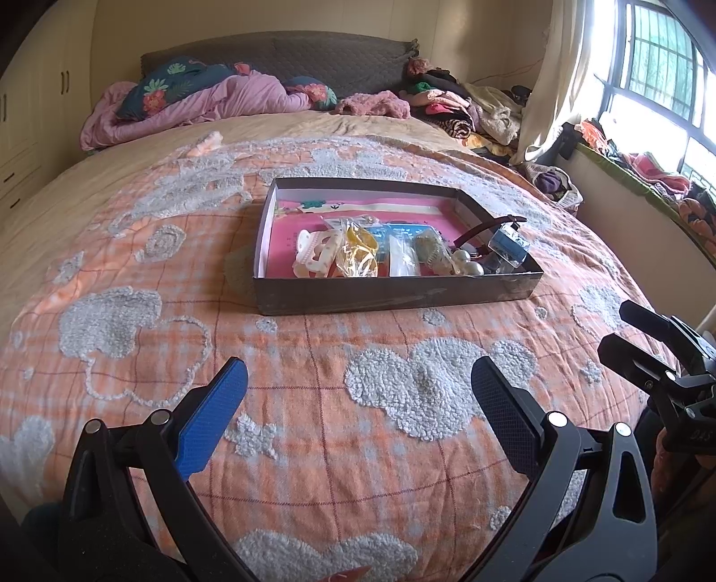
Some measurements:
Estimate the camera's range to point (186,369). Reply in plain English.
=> 17.3 cm from the camera.
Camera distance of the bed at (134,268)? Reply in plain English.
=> Maybe 24.8 cm.
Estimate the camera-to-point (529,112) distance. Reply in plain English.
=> Close to 130.5 cm.
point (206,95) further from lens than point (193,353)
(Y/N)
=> Y
